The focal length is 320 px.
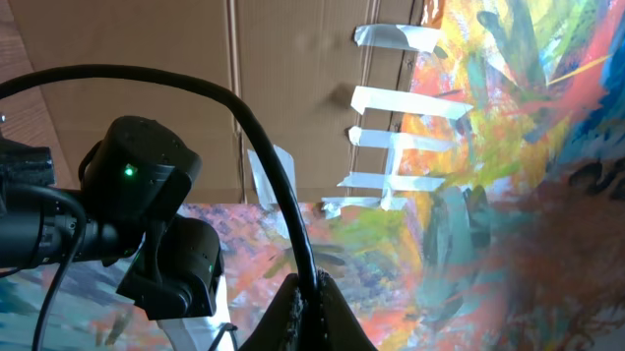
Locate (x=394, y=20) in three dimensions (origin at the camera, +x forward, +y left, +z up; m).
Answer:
(0.712, -0.182, 0.348)

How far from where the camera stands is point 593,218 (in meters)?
1.114

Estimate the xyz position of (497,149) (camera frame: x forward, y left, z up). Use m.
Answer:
(0.937, -0.546, 0.076)

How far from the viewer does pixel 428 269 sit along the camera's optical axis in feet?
3.873

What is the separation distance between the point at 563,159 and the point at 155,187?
1.166 meters

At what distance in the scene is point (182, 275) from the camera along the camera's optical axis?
0.262 meters

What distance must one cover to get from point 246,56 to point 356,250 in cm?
70.8

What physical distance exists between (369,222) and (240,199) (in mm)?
414

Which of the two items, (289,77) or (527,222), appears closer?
(289,77)

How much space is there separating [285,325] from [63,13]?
841mm

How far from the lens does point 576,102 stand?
886 mm

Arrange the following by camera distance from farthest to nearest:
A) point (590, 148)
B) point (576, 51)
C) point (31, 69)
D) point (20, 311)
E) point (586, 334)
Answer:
1. point (586, 334)
2. point (20, 311)
3. point (590, 148)
4. point (576, 51)
5. point (31, 69)

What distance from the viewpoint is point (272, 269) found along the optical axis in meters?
1.103

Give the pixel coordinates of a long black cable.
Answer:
(292,220)

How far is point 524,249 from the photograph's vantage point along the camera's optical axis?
1166 millimetres

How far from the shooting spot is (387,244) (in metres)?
1.091

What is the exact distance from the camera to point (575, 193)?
1051 millimetres

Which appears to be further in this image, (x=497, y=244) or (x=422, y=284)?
(x=422, y=284)
